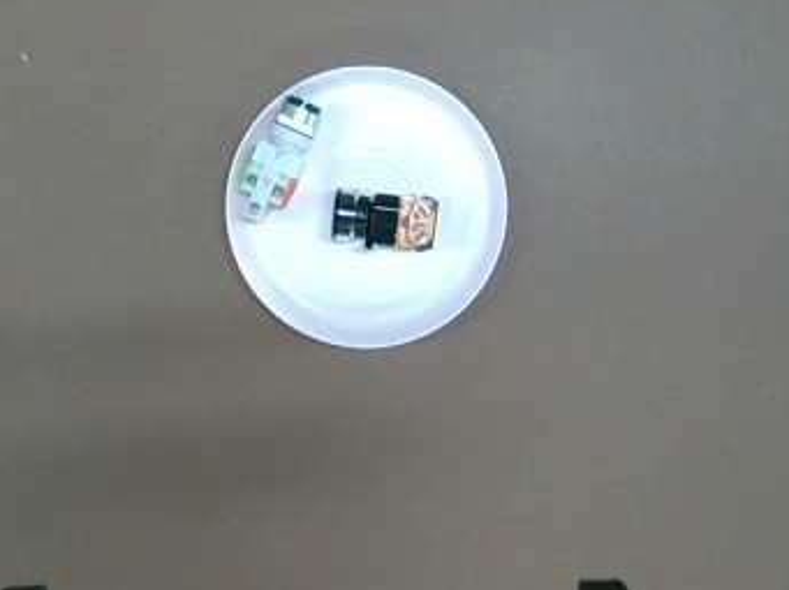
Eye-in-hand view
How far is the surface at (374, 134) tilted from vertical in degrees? 88 degrees.
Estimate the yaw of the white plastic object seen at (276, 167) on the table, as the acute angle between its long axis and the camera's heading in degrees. 31 degrees.
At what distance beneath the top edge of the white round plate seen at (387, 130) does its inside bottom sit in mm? 14 millimetres.
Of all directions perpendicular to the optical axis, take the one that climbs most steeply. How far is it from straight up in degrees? 84 degrees.
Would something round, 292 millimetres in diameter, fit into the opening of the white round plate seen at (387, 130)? No.
